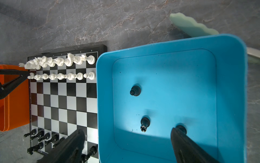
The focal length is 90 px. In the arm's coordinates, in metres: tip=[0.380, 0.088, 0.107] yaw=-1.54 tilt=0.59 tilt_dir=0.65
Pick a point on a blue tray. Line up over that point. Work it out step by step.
Blue tray: at (231, 84)
Where the gripper would land: (142, 108)
Offset right in the image: about 0.113 m
Offset up in the image: about 0.047 m
Image right, in the arm's axes = (cos(yaw), sin(yaw)) = (cos(-1.54), sin(-1.54)) = (0.031, -1.000)
Image up, in the arm's axes = (-sin(yaw), cos(yaw)) = (1.000, 0.031)
Move = offset right * image right + offset up * image up = 0.113 * (0.031, -1.000) + 0.047 * (1.000, 0.031) = (0.051, -0.112) m
Goal = tip + move = (0.380, 0.088) + (0.051, -0.112) = (0.431, -0.024) m
Length of the move = sqrt(0.051^2 + (-0.112)^2) = 0.123 m
Lined up before moving (within 0.02 m)? 0.123 >= 0.02, so no
